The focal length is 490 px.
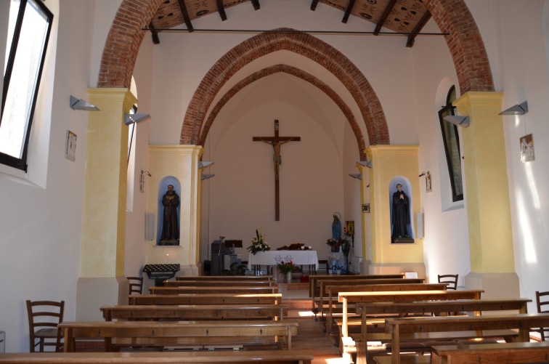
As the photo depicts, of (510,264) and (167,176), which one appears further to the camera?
(167,176)

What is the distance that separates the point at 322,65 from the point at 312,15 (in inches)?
46.8

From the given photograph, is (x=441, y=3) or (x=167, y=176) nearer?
(x=441, y=3)

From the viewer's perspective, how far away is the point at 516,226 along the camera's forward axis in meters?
7.00

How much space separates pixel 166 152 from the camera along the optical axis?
442 inches

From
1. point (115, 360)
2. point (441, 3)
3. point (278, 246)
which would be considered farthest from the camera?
point (278, 246)

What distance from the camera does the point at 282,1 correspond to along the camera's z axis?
11.7 meters

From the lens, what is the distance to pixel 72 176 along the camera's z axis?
6566 millimetres

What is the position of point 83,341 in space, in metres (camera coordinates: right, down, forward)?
(-2.37, 1.99, 6.09)

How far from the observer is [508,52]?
23.6 ft

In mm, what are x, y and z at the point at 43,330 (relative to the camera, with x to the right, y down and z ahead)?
(-2521, 1614, 5344)

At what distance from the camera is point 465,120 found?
738 centimetres

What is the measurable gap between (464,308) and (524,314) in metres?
0.91

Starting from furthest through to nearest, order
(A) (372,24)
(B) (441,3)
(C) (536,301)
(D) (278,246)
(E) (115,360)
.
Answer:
(D) (278,246), (A) (372,24), (B) (441,3), (C) (536,301), (E) (115,360)

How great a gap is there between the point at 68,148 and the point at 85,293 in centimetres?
197

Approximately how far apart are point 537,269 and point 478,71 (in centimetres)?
302

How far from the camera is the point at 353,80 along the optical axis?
38.3 feet

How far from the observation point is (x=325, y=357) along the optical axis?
5742 millimetres

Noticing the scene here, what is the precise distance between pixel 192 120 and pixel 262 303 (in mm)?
6456

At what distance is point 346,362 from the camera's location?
5.41 m

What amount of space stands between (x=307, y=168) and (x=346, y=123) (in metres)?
2.19

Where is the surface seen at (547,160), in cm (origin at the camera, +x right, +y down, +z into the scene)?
(353, -28, 634)
